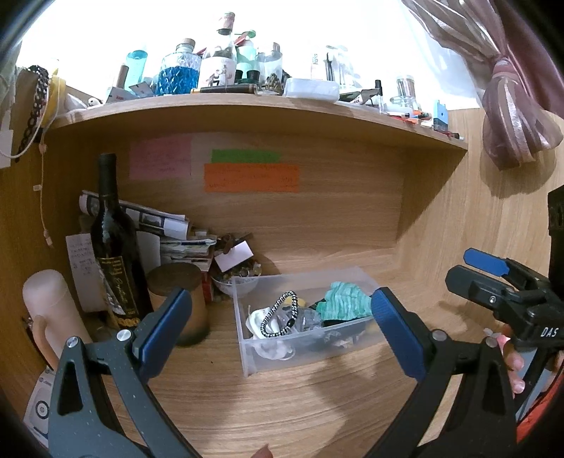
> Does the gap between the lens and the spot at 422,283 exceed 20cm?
yes
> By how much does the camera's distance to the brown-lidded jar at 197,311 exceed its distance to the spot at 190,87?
~6.1cm
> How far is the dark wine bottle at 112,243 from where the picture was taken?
~21.0cm
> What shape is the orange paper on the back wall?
A wide rectangle
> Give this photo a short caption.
Cluttered wooden desk with a curved shelf
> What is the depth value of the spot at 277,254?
~50.9cm
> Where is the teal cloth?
The teal cloth is in the clear plastic bin.
